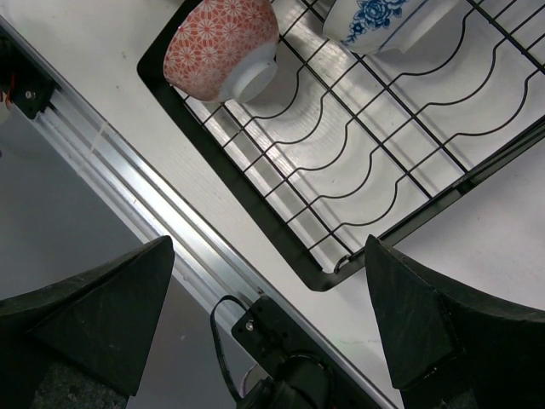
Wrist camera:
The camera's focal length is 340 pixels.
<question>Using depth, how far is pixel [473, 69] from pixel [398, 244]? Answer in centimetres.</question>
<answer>Looks like 16.9 cm.</answer>
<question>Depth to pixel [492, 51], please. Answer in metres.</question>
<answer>Close to 0.272 m.</answer>
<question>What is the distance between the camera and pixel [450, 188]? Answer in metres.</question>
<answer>It's about 0.286 m away.</answer>
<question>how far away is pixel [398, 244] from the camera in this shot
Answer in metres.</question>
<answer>Depth: 0.332 m.</answer>
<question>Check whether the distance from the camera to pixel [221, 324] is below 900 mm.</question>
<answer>Yes</answer>
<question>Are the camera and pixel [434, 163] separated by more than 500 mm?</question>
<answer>No</answer>
